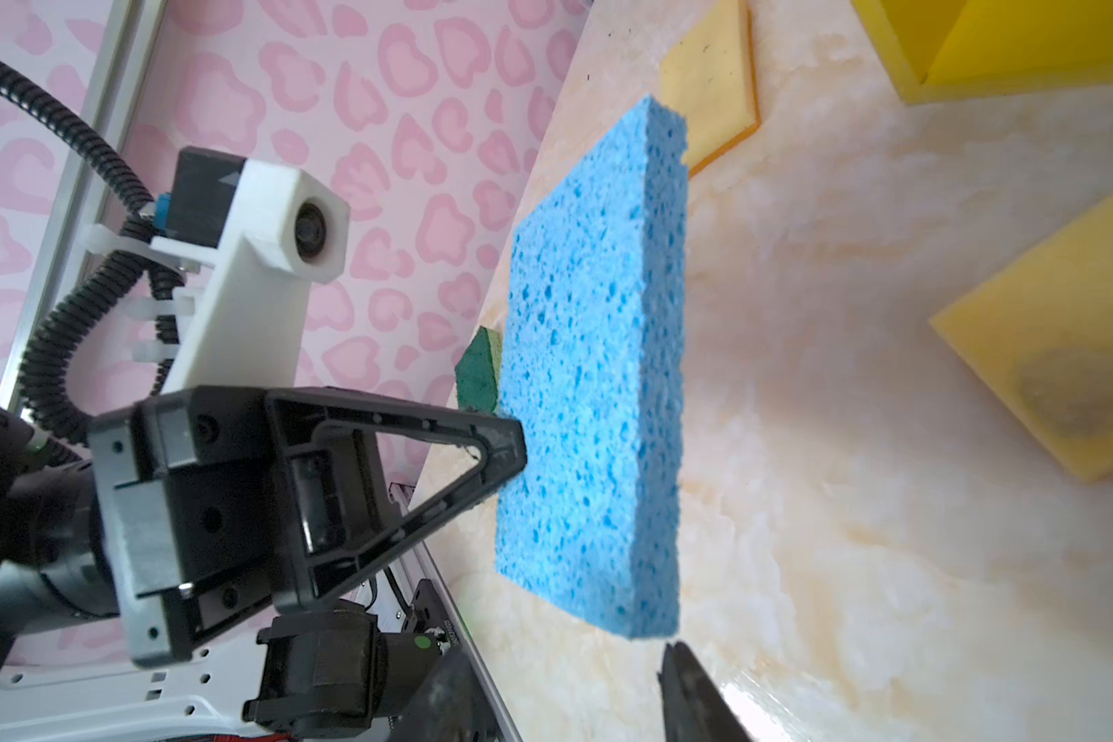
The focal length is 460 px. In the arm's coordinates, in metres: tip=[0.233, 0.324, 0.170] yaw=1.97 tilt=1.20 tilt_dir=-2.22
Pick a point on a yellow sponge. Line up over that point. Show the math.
Yellow sponge: pixel (1089, 332)
Where the gripper would land: (872, 661)
Gap right in the picture ~ 0.097 m
Gap up in the picture ~ 0.088 m
Picture right, in the arm's axes = (cos(yaw), sin(yaw)) = (cos(1.97), sin(1.97)) = (-0.389, 0.921)
Picture up, in the arm's axes = (-sin(yaw), cos(yaw)) = (-0.921, -0.389)
Move = gap right * picture right + gap up * picture up = 0.097 * (-0.389, 0.921) + 0.088 * (-0.921, -0.389) = (-0.119, 0.055) m
Target = tip + move = (0.233, 0.324) + (-0.119, 0.055) = (0.114, 0.379) m
Distance to move = sqrt((-0.119)**2 + 0.055**2) = 0.131 m
Lined up to begin with (within 0.02 m)? 0.131 >= 0.02, so no
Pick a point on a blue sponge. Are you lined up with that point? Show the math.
Blue sponge: pixel (591, 385)
Where the gripper would land: (872, 661)
Gap right in the picture ~ 0.007 m, ignoring height (the point only appears left of the landing spot because of the viewpoint)
Gap up in the picture ~ 0.062 m
Picture right, in the arm's axes = (cos(yaw), sin(yaw)) = (cos(1.97), sin(1.97)) = (-0.389, 0.921)
Picture up, in the arm's axes = (-sin(yaw), cos(yaw)) = (-0.921, -0.389)
Move = gap right * picture right + gap up * picture up = 0.007 * (-0.389, 0.921) + 0.062 * (-0.921, -0.389) = (-0.060, -0.018) m
Target = tip + move = (0.233, 0.324) + (-0.060, -0.018) = (0.173, 0.306) m
Distance to move = sqrt((-0.060)**2 + (-0.018)**2) = 0.063 m
Lined up (within 0.02 m)? 0.063 >= 0.02, so no
